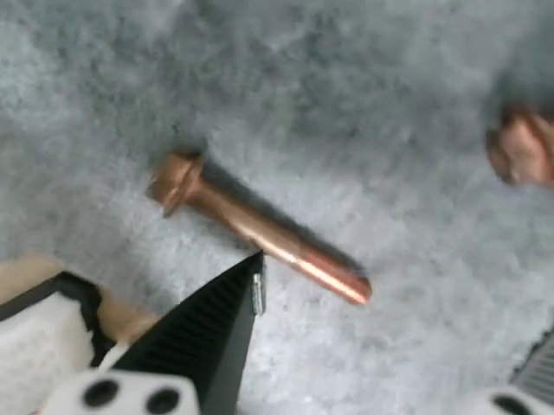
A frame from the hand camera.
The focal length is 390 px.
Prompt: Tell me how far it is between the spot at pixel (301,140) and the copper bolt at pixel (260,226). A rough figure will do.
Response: around 3 centimetres

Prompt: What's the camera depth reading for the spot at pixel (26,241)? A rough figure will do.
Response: around 13 centimetres

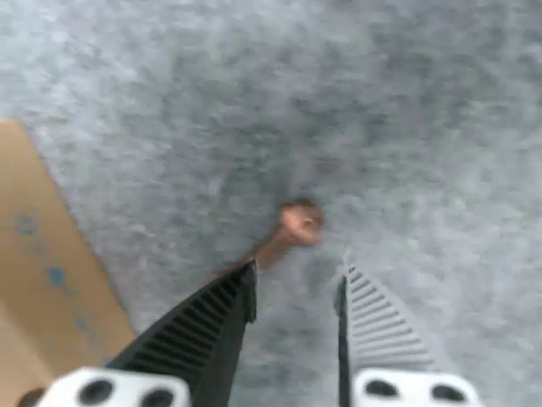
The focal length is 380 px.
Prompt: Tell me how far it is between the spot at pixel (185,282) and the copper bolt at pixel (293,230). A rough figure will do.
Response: around 7 centimetres

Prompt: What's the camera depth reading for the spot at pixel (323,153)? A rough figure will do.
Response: around 15 centimetres

